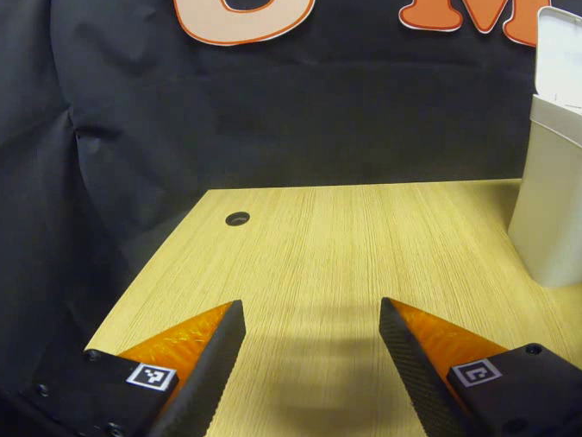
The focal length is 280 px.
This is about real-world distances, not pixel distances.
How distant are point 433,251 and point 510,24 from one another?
0.49 meters

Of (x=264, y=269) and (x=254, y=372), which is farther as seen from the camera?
(x=264, y=269)

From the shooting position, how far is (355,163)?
1.665 feet

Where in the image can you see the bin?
[579, 205]

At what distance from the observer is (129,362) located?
84mm

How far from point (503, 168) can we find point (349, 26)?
1.549ft

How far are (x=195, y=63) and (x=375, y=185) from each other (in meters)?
0.44

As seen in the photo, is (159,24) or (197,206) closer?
(159,24)

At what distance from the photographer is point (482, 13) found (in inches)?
9.97

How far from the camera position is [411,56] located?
0.34 meters

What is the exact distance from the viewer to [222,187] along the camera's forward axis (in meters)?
0.57

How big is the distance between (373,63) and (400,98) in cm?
8.3

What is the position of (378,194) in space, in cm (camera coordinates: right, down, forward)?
(17.2, -5.0, 51.9)

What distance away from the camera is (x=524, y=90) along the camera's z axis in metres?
0.34

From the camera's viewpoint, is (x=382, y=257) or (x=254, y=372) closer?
(x=254, y=372)

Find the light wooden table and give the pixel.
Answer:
[316, 252]

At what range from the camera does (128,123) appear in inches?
17.84

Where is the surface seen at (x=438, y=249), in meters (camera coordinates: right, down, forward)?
(0.223, 0.059, 0.378)

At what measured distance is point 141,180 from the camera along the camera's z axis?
539 millimetres
